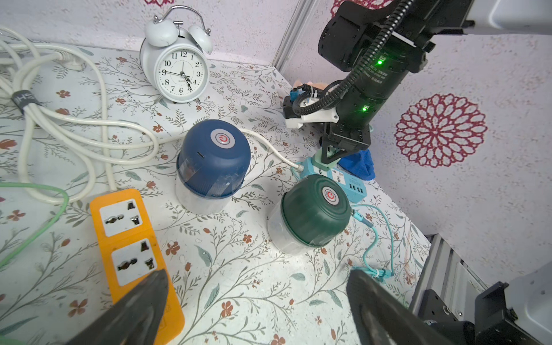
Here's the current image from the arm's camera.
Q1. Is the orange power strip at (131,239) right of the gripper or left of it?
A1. left

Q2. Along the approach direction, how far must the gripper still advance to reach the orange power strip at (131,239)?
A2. 9.1 cm

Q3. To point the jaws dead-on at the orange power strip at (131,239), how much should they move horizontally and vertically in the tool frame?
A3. 13.9 cm to the left / 6.6 cm down

